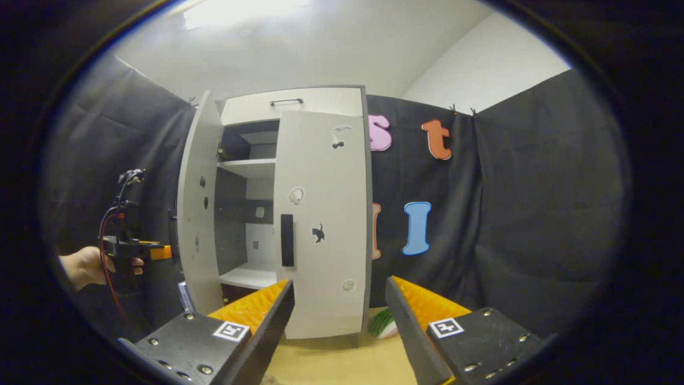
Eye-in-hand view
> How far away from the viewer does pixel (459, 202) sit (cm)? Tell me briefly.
From the viewpoint of this photo, pixel (459, 202) is 93.7 centimeters away.
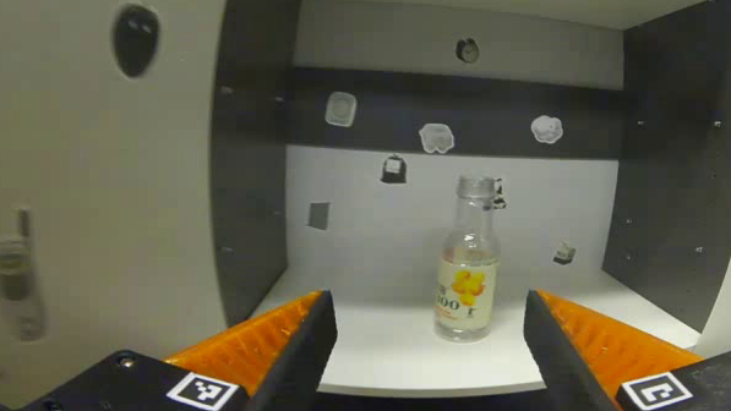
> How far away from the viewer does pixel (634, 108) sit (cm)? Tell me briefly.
From the viewpoint of this photo, pixel (634, 108) is 43.2 centimeters away.
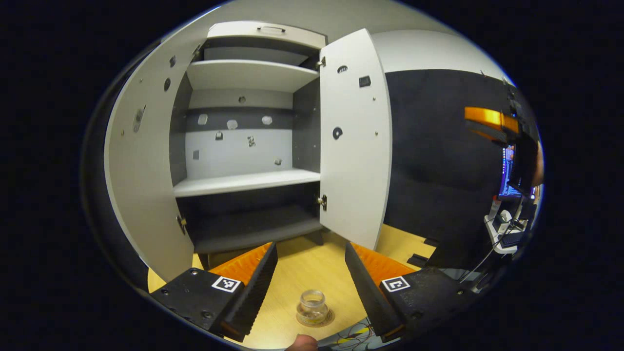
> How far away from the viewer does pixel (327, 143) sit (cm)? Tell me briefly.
From the viewpoint of this photo, pixel (327, 143) is 46.3 centimeters away.
